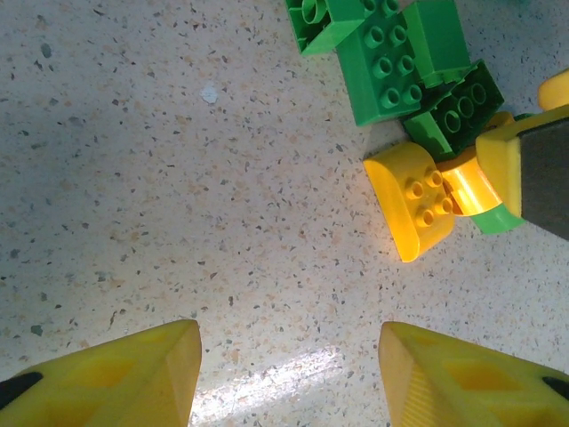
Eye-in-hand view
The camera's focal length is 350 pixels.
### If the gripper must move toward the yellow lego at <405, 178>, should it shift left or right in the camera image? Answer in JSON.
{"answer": "right"}

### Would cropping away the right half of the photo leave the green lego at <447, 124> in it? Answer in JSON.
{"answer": "no"}

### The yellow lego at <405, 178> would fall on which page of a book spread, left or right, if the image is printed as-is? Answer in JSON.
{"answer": "right"}

